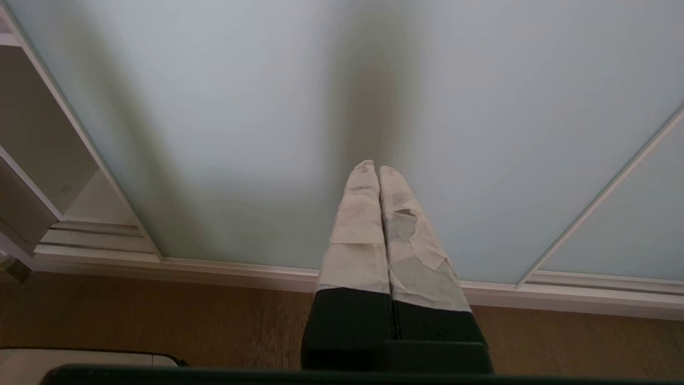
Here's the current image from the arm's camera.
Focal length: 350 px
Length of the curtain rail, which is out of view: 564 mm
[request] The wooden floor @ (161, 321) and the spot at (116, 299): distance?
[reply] 129 mm
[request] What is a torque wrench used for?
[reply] It is used to tighten a bolt or nut to a set amount of turning force.
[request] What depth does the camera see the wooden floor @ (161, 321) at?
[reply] 782 mm
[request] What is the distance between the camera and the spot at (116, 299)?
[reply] 806 mm
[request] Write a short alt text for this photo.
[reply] A gripper with tape-wrapped fingers points toward a pale, white-framed panel above a brown wooden floor.
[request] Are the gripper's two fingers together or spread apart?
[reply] The two fingers are together, with their tips nearly touching.
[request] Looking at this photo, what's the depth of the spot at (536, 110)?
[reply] 455 mm
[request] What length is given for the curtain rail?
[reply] 564 mm
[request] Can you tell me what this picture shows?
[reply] It shows a dark gripper with pale wrapped fingertips in front of large pale blue-green panels with white frames, with an open compartment on the left and a brown wood floor below.
